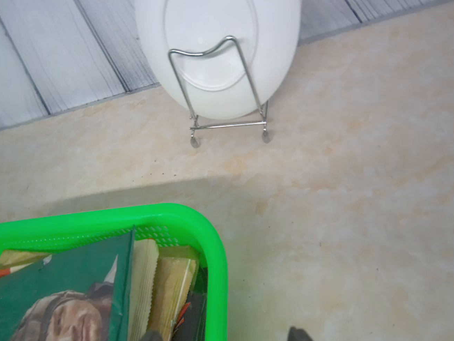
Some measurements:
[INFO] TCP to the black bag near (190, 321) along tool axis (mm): 74
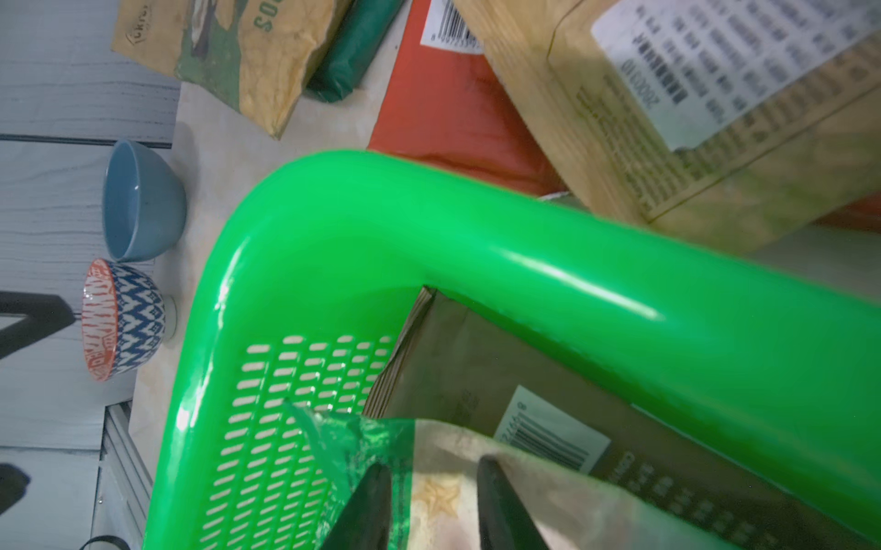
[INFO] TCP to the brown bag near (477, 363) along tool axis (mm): 25
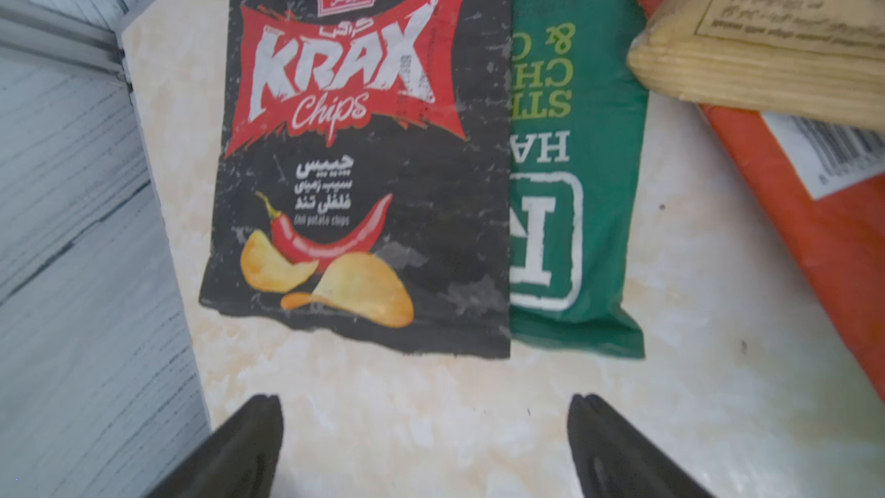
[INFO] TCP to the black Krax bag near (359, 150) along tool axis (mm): 88
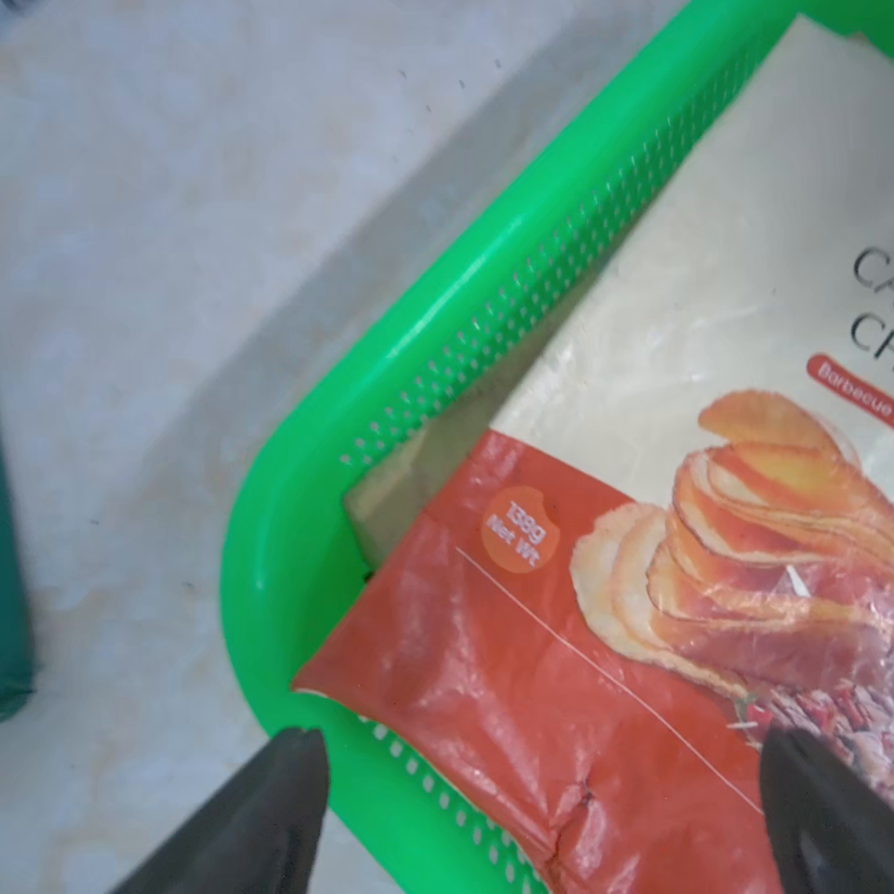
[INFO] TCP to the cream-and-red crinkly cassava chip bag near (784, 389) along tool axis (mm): 100
